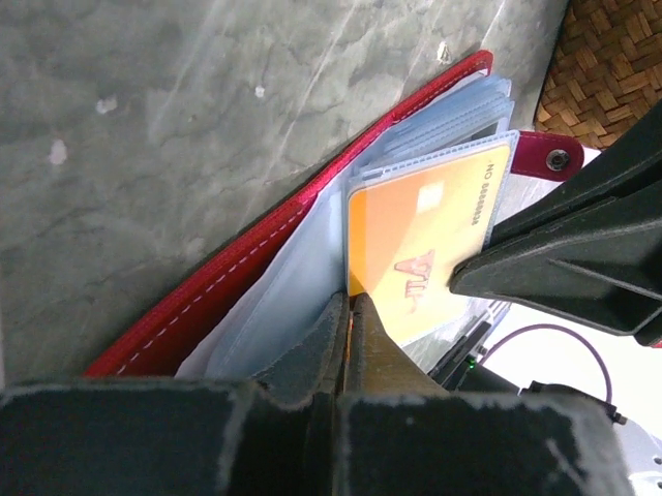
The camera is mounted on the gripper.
On a centred gripper, which side is a bumper pad against the red card holder at <150, 351> least needed, right or left? right
Swinging the camera right or left: which one points it more at the red card holder at <150, 351>? left
